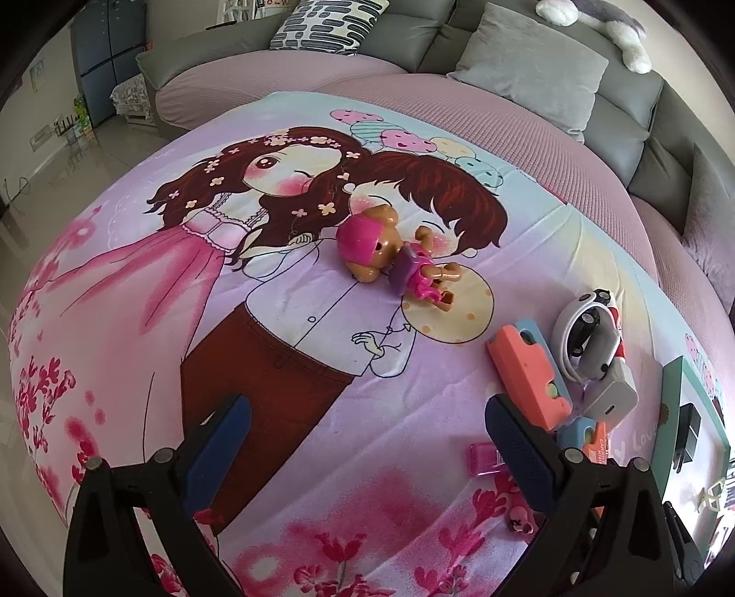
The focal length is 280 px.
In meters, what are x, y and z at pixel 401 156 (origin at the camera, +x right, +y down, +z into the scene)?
(0.035, -0.159, 0.247)

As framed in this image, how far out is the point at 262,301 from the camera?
0.529 ft

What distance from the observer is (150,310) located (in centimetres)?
14.5

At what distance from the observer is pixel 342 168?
224mm

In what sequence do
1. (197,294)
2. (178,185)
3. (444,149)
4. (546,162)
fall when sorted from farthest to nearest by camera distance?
(546,162)
(444,149)
(178,185)
(197,294)

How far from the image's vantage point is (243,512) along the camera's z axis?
10.5 centimetres

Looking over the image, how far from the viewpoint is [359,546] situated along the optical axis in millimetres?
105

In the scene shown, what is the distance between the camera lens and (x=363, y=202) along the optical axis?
208 millimetres

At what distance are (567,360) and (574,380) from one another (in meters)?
0.018

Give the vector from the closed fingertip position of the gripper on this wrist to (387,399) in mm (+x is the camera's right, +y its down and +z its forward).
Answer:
(11, 9, 13)

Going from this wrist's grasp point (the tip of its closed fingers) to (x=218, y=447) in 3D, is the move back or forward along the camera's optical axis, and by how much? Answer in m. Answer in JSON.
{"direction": "back", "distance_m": 0.053}

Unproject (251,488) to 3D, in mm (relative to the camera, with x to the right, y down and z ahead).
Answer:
(-57, 85, 112)

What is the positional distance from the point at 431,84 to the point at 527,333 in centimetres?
61.5

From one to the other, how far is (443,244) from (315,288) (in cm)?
9.9

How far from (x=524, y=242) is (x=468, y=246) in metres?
0.062

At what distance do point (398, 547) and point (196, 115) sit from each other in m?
0.991

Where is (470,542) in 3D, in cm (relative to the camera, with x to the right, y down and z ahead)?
(5.6, 12.1, 10.8)

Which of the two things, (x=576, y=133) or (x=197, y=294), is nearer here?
(x=197, y=294)

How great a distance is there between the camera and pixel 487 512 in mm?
117

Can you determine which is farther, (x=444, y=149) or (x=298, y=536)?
(x=444, y=149)

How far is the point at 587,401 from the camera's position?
0.131m

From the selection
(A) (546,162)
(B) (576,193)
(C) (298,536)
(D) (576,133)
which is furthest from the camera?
(D) (576,133)

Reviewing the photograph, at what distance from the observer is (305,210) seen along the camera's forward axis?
0.201 metres

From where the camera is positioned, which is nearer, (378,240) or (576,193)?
(378,240)

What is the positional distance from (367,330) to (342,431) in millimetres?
59

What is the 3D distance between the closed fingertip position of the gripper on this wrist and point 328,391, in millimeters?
23

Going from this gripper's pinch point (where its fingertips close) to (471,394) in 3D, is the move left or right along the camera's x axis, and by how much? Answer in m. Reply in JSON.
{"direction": "right", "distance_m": 0.061}
